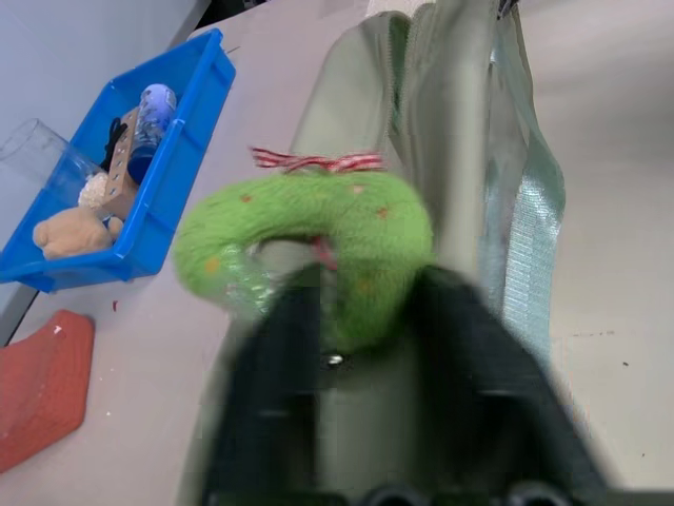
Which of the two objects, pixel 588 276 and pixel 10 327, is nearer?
pixel 588 276

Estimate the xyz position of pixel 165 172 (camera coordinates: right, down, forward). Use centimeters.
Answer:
(-18.6, -9.0, 44.6)

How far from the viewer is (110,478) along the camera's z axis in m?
0.328

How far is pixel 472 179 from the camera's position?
106mm

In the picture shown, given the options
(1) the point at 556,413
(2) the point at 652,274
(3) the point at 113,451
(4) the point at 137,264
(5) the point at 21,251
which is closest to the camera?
(1) the point at 556,413

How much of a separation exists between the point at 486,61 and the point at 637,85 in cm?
23.1

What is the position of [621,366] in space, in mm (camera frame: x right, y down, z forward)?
(143, 56, 207)

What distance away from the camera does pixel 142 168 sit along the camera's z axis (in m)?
0.496

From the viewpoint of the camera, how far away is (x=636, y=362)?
20.5 cm

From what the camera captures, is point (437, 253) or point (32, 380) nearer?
point (437, 253)

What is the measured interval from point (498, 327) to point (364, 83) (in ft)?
0.410

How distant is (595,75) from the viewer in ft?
0.997

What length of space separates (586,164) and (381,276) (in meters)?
0.245

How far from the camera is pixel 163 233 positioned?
0.438 m

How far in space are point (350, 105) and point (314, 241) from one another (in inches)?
3.01

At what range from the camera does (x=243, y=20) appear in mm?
692

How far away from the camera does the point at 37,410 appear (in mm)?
351

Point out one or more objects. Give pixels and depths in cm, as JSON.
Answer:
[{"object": "keychain", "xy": [317, 254], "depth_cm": 10.6}]
